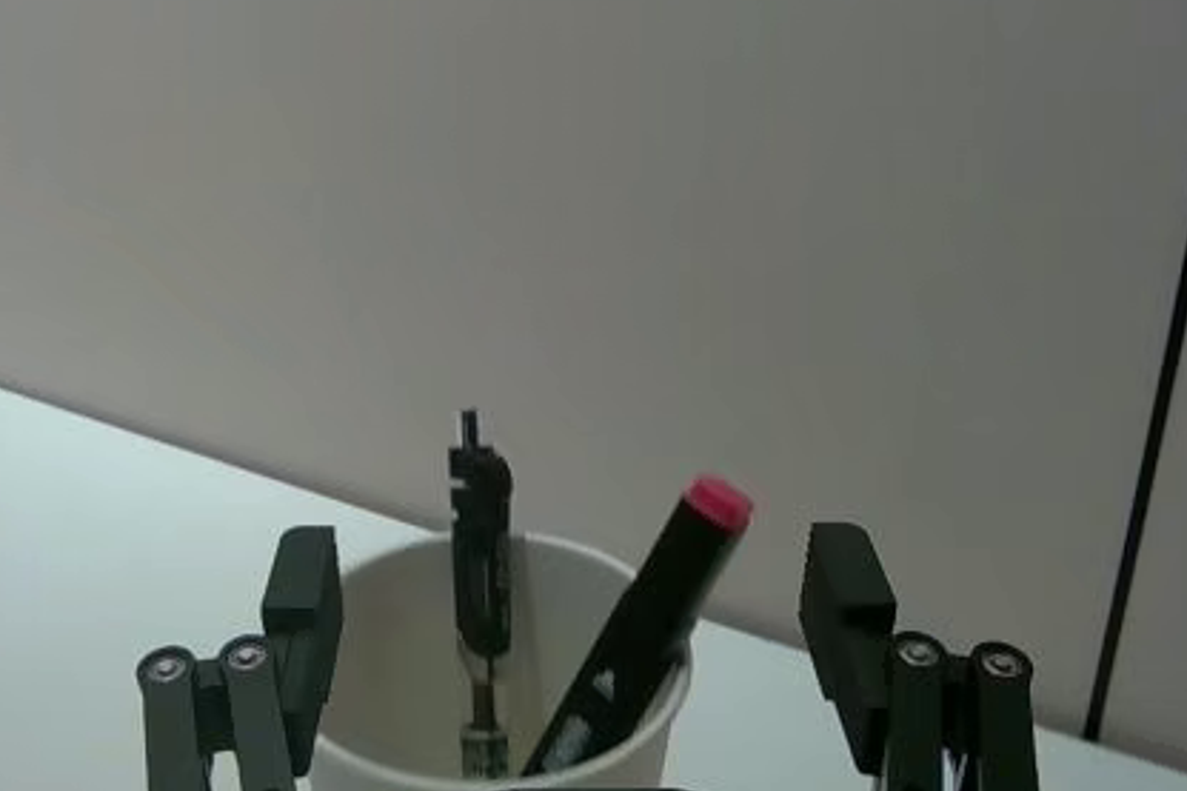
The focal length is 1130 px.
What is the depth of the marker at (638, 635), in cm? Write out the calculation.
True span ≈ 1.6 cm
Edges: (608, 617), (677, 658)
Span in the image = √((677 - 608)² + (658 - 617)²) = 80 px
Distance = focal length × true span / span in the image = 1130 × 1.6 / 80 = 22.6 cm
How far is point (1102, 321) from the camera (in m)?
0.329
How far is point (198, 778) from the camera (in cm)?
13.1
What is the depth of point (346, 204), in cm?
46.6
